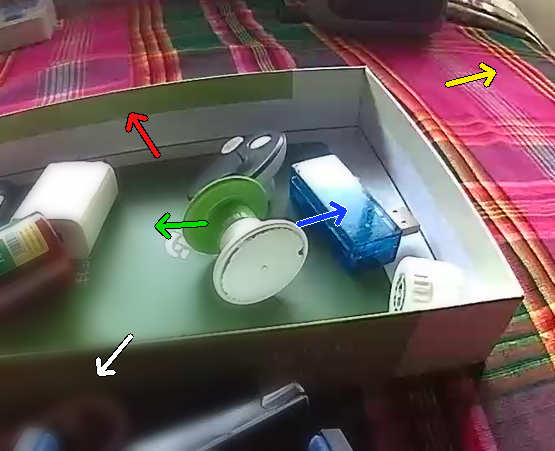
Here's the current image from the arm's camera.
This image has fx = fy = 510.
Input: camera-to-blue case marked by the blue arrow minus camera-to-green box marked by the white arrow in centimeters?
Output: 6.8
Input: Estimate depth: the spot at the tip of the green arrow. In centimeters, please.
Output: 20.5
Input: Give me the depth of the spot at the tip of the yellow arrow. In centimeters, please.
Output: 35.4
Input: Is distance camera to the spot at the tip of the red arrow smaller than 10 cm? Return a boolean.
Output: False
